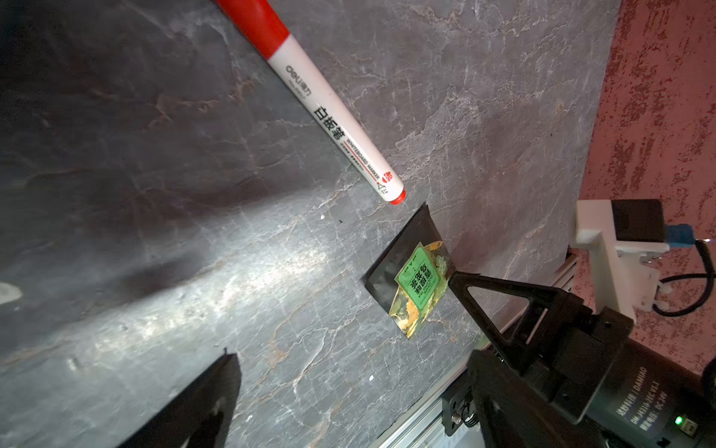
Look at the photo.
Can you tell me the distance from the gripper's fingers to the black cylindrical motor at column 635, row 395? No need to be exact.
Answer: 0.17 m from the fingertips.
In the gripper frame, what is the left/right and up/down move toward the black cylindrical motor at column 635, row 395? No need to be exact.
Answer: Shift 0.16 m to the right and 0.06 m down.
